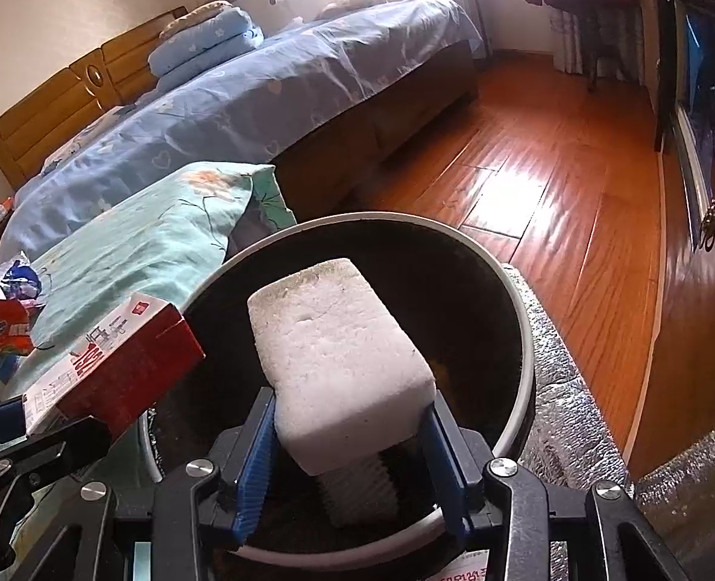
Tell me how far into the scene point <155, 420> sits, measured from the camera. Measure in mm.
around 164 mm

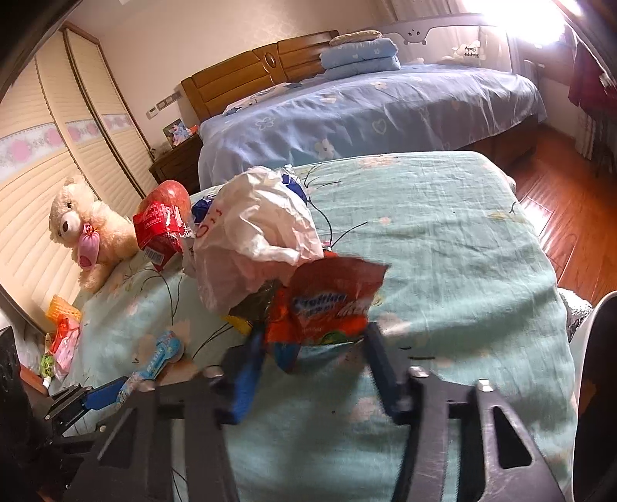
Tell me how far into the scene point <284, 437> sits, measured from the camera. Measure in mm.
around 101 mm

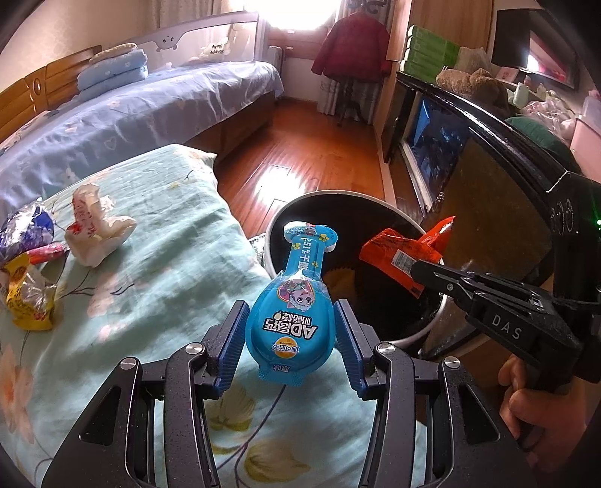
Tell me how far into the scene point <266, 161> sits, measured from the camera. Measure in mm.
around 1231 mm

